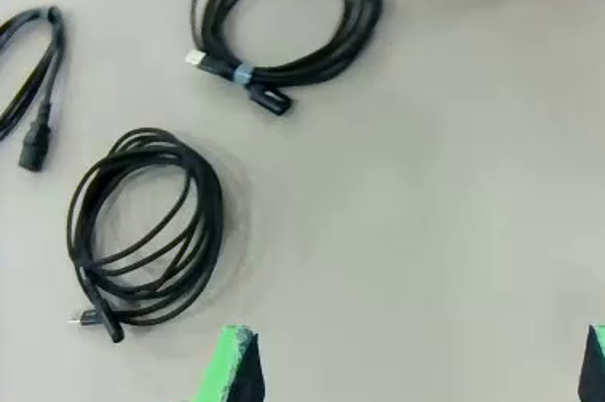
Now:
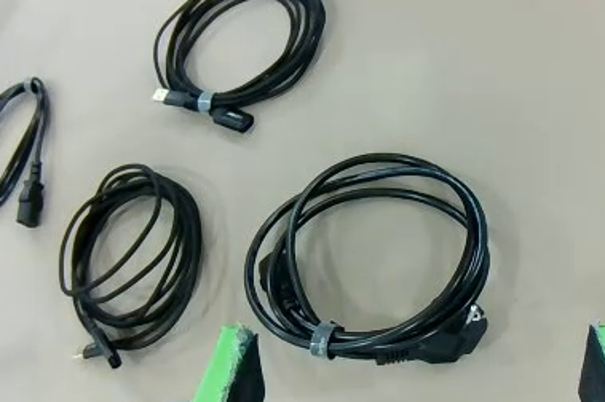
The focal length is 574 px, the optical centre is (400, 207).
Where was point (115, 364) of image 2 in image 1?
[117, 338]
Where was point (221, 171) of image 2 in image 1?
[252, 152]
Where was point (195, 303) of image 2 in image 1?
[210, 286]
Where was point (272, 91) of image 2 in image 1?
[316, 77]
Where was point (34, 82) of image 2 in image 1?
[52, 10]
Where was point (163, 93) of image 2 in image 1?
[198, 56]
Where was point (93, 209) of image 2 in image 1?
[106, 168]
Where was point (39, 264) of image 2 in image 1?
[40, 214]
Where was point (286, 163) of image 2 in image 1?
[323, 157]
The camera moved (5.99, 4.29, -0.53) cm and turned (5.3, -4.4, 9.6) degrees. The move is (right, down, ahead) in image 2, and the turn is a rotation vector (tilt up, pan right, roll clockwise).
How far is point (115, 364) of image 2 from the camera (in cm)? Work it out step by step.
Same point in image 1: (117, 338)
Lens distortion: too large to triangulate
Depth ≈ 38.0 cm
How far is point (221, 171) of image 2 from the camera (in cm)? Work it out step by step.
Same point in image 1: (252, 152)
Lens distortion: too large to triangulate
Depth ≈ 44.0 cm
